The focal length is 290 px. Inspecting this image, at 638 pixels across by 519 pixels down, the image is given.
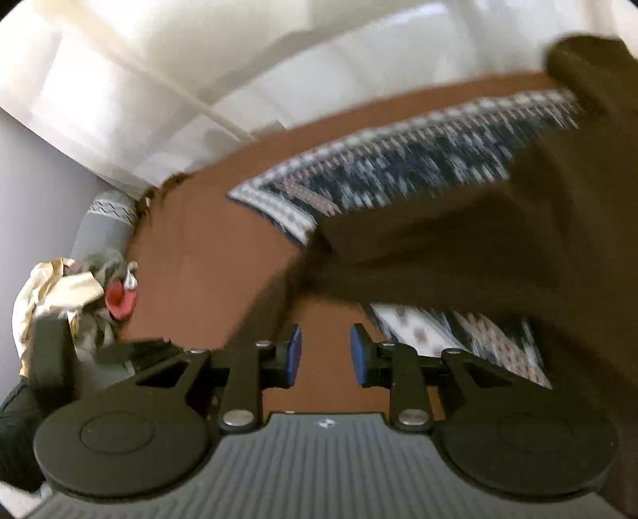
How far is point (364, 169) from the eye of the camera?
30.5 cm

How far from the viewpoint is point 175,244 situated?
1.582 ft

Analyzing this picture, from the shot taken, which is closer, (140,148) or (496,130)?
(496,130)

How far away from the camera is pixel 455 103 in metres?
0.283

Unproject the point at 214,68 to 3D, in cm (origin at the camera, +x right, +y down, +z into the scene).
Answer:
(-16.7, -32.0, 37.9)

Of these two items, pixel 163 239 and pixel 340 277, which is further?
pixel 163 239

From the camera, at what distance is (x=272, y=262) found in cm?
31.6

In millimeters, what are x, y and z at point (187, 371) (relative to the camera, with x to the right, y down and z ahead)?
(-37, 29, 74)

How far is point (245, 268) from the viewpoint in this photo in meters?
0.337

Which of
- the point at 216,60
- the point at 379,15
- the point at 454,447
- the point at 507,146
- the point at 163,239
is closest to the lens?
the point at 454,447

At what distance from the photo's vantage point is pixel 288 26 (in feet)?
1.001

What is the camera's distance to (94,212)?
0.621 m

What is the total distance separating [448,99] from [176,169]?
610 millimetres

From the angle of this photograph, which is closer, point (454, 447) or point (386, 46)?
point (454, 447)

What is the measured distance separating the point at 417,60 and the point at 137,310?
0.602 metres

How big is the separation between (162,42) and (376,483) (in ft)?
1.814

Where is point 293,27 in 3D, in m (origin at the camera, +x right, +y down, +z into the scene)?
(-0.034, -0.327, 0.308)

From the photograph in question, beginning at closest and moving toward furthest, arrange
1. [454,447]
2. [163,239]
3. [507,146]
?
[454,447] → [507,146] → [163,239]

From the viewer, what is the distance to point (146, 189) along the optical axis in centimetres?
72.2

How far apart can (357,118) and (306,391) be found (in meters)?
0.344

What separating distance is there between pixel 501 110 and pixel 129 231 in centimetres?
80.8

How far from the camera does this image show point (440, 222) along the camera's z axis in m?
0.213

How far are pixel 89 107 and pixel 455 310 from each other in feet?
2.442
